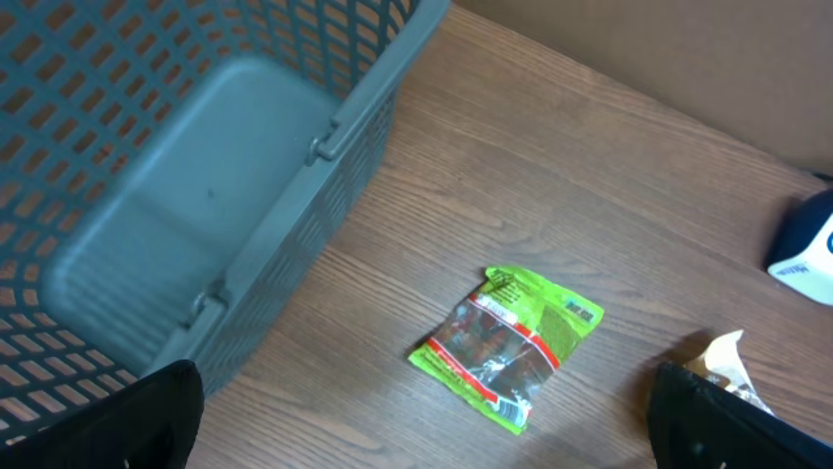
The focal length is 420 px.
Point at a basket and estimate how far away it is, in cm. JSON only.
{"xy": [198, 110], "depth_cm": 50.9}
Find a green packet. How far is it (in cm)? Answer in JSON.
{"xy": [516, 327], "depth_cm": 44.4}
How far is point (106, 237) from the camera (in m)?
0.469
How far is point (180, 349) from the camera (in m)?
0.189
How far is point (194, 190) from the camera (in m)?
0.488
